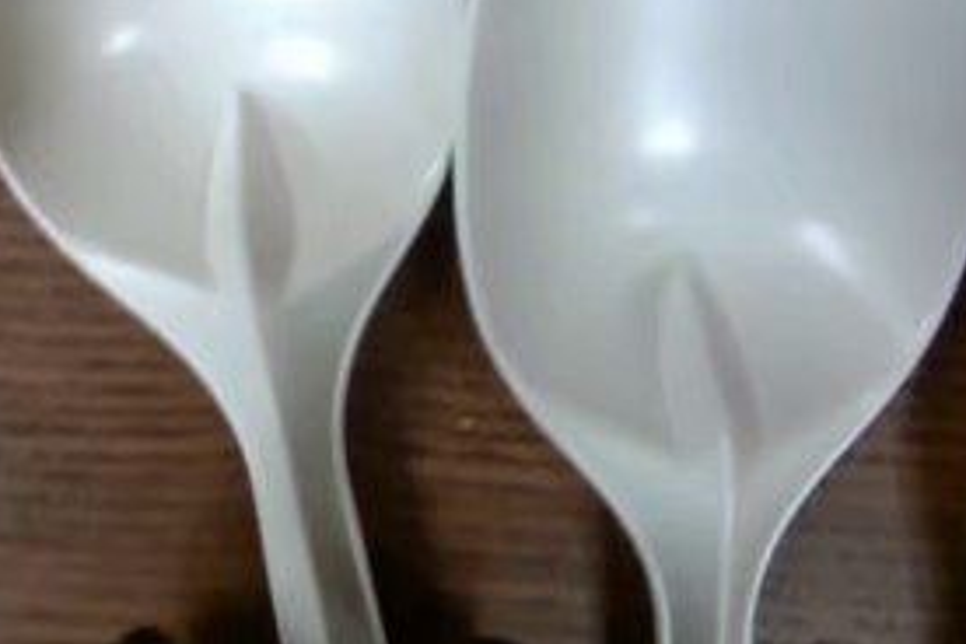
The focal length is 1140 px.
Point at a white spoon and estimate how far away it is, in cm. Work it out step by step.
Location: (726, 145)
Edges: (458, 237), (953, 283)
Apparent span = sqrt((953 - 458)**2 + (283 - 237)**2) = 497 px
Actual span ~ 3.6 cm
Distance = focal length * actual span / apparent span = 1140 * 3.6 / 497 = 8.3 cm
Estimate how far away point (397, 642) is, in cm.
10.0
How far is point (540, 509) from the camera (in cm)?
9.8
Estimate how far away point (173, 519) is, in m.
0.10
